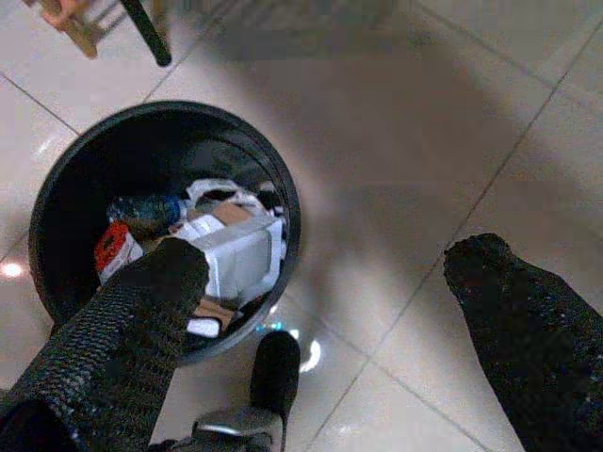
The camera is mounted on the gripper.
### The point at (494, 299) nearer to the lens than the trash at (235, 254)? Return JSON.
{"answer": true}

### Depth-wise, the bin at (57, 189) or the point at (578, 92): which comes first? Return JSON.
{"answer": "bin at (57, 189)"}

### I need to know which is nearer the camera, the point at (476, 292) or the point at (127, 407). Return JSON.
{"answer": "point at (127, 407)"}

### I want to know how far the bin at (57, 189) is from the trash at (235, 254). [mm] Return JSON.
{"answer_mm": 198}

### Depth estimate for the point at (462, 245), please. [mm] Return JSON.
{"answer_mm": 105}

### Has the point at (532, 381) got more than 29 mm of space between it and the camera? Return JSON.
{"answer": true}

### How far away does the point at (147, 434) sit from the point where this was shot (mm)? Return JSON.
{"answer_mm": 71}

